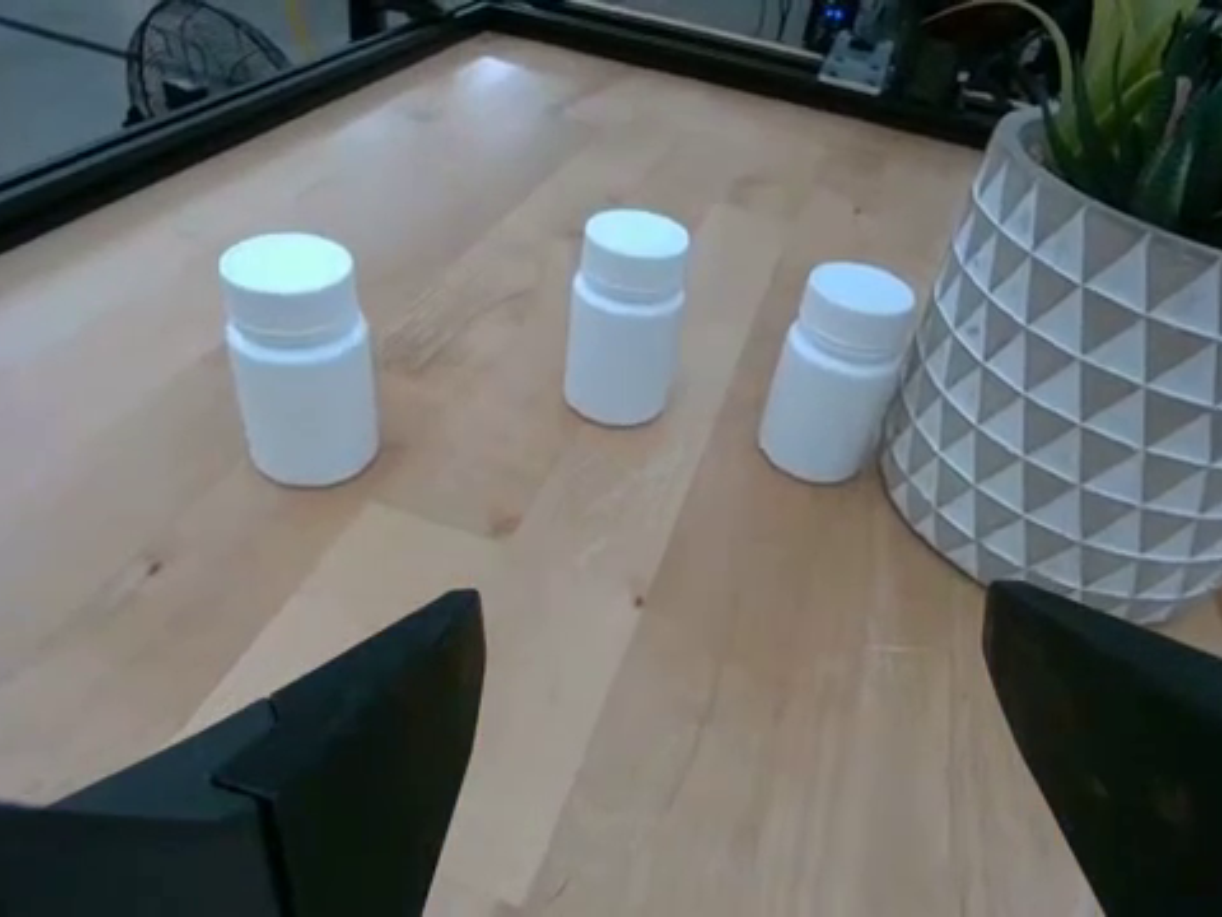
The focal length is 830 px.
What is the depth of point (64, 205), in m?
0.36
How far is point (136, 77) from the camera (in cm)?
155.7
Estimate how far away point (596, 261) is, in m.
0.27
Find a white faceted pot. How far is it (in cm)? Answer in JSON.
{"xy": [1146, 380], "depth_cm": 21.2}
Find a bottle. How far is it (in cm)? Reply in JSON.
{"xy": [299, 329], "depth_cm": 22.8}
